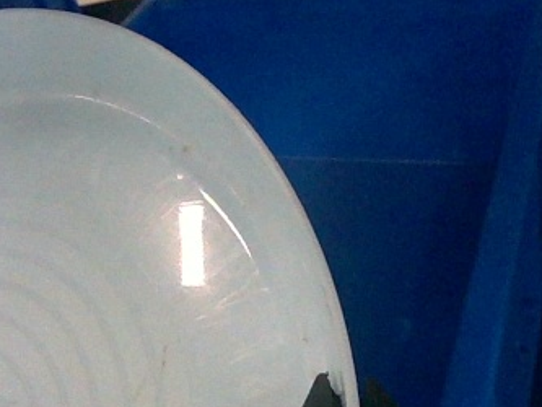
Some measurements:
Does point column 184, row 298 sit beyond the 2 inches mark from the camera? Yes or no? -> yes
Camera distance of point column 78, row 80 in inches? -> 5.3
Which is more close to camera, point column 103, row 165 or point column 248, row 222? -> point column 248, row 222
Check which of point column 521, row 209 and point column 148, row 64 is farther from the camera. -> point column 521, row 209
